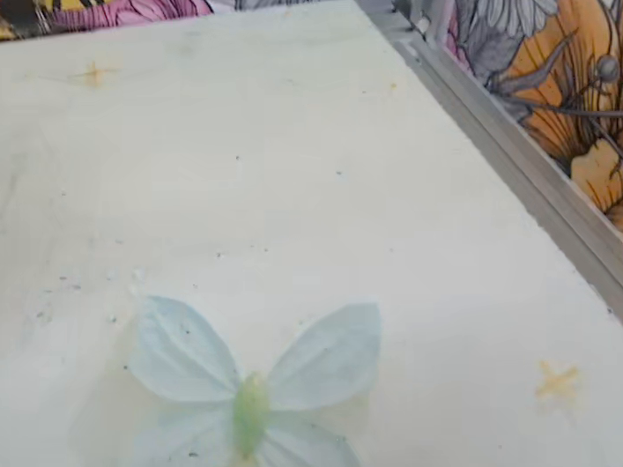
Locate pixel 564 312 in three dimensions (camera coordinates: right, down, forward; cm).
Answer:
(11.3, 3.2, 27.0)

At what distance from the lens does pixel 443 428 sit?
232mm

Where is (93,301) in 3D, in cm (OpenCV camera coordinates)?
(-9.4, 2.7, 25.8)

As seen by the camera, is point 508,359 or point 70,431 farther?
point 508,359

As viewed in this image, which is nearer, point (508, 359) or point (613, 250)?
point (508, 359)

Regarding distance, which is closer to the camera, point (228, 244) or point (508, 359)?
point (508, 359)

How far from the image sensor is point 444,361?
25.0 cm

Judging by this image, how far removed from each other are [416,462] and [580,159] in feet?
0.808

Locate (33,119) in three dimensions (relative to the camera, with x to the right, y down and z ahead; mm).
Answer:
(-160, -62, 334)

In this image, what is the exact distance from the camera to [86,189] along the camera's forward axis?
0.987ft

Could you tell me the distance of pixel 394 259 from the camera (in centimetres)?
28.4

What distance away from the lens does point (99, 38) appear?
0.394m

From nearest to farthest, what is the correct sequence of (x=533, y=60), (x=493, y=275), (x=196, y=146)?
(x=493, y=275) → (x=196, y=146) → (x=533, y=60)

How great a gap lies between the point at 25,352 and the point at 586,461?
0.716ft

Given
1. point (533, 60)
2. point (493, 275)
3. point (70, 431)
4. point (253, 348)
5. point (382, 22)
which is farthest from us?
point (382, 22)

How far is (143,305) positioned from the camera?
0.258m

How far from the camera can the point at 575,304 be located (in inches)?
10.69

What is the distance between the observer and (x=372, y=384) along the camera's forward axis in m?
0.242

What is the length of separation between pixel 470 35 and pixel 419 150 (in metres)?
0.182

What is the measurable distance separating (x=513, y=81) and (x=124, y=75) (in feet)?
0.900

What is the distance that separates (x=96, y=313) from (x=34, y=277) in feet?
0.118

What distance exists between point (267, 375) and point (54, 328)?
0.091 meters

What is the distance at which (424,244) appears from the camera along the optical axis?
291mm
